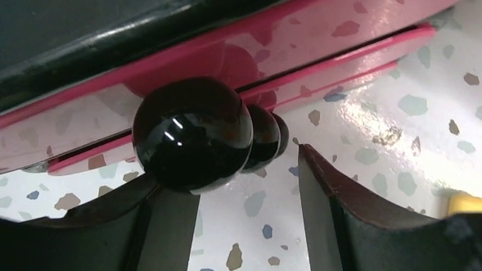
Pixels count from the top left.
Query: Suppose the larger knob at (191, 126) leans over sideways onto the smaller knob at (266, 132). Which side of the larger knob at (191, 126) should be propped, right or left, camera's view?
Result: right
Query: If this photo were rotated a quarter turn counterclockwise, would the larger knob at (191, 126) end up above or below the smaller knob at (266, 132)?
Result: below
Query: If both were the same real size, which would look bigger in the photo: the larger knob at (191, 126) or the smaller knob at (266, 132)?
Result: the larger knob
